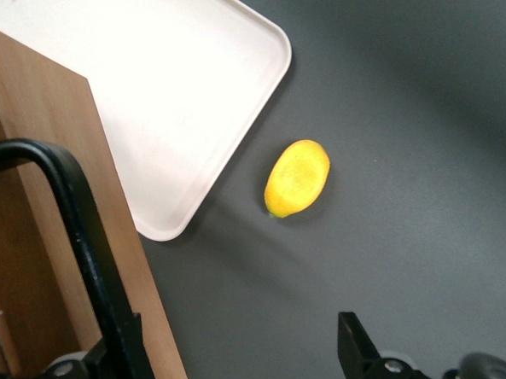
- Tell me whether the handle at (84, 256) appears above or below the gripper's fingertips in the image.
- above
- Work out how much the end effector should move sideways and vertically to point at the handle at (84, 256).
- 4.6 cm left; 4.3 cm up
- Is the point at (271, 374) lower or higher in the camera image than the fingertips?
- lower
